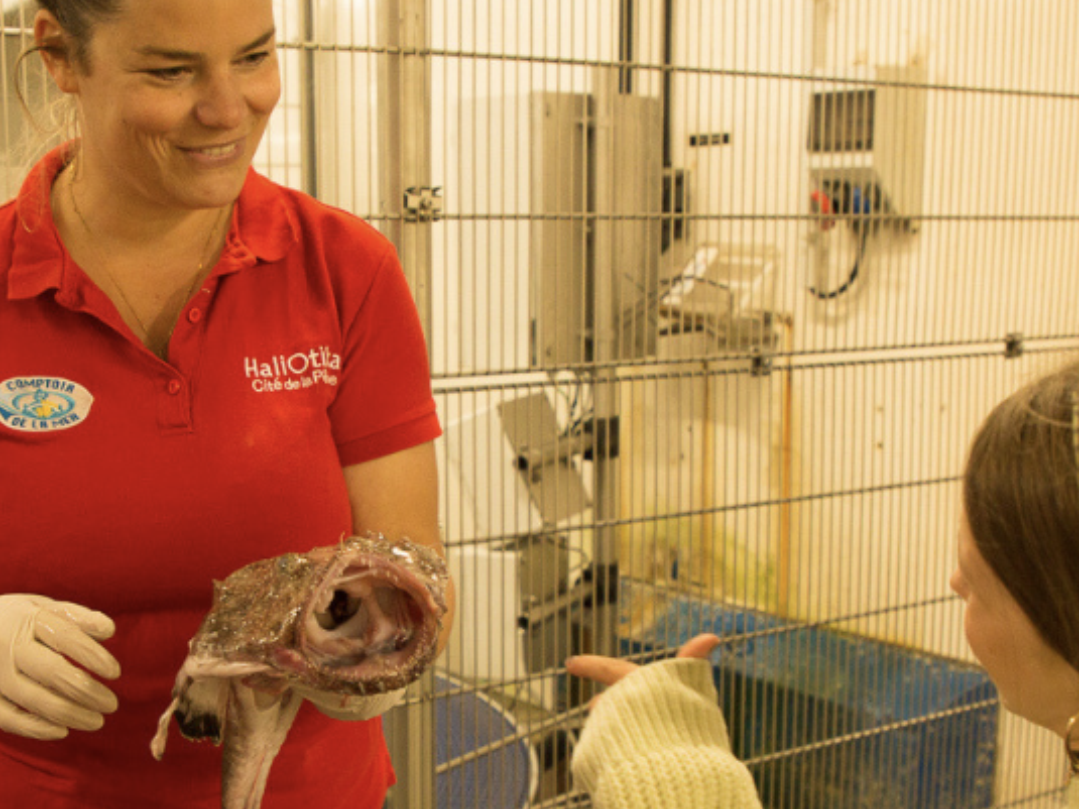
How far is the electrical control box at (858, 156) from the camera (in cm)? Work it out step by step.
Opposite edges: (878, 66), (878, 221)
Real size ≈ 29.8 cm
Size in the image = 221 - 66 = 155 px
Focal length ≈ 1360 px
Distance from the camera = focal length · real size / size in the image = 1360 · 29.8 / 155 = 261.5 cm
